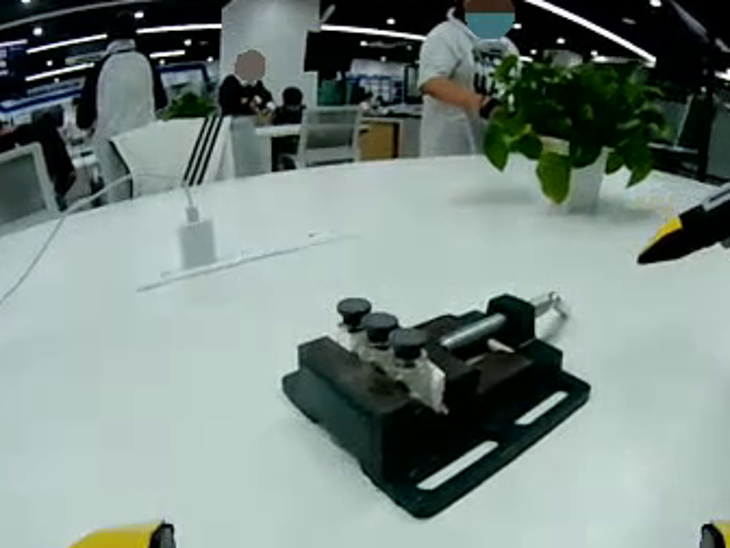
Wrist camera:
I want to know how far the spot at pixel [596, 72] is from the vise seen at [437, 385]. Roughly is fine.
Roughly 73 centimetres.
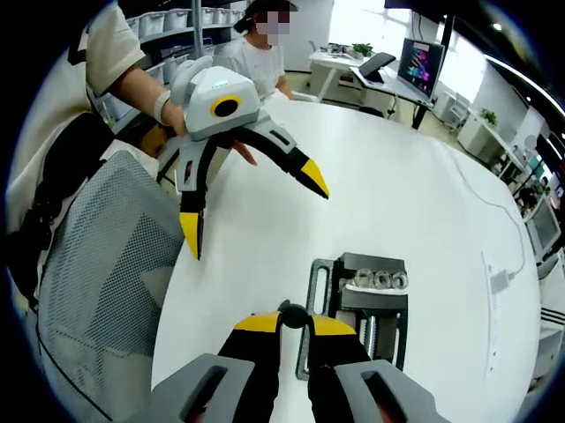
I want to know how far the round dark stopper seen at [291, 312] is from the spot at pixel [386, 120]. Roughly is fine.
Roughly 63 centimetres.
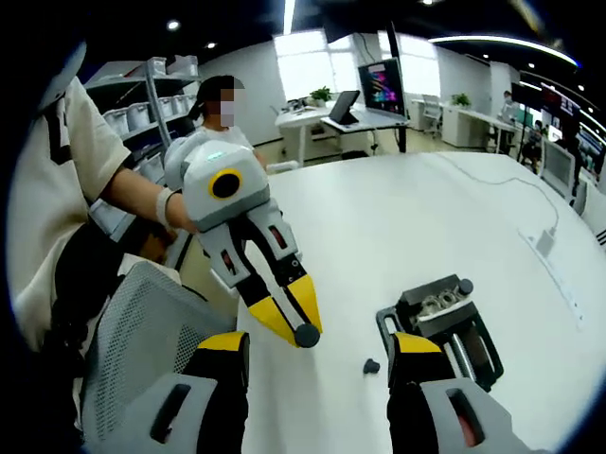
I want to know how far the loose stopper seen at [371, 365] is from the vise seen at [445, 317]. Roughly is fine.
Roughly 9 centimetres.
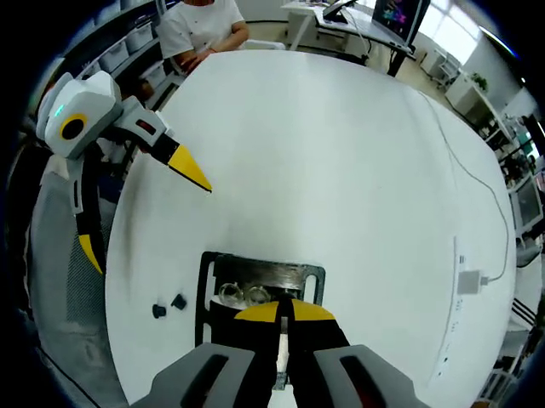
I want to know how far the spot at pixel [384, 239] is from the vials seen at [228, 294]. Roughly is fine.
Roughly 19 centimetres.
